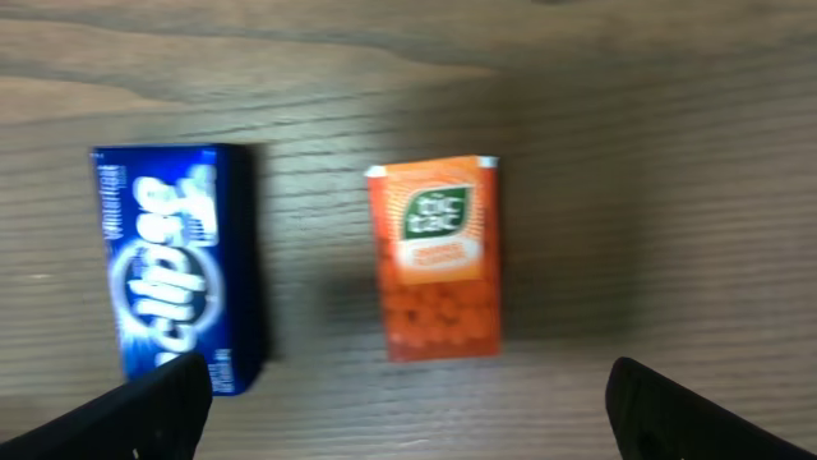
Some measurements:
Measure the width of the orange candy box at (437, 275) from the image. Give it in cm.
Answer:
3.8 cm
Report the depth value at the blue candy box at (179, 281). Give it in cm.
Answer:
12.0 cm
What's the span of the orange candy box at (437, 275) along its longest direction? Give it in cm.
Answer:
6.4 cm
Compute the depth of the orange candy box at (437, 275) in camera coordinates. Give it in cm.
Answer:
12.8 cm
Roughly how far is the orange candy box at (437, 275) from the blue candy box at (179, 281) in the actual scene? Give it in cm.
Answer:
7.6 cm
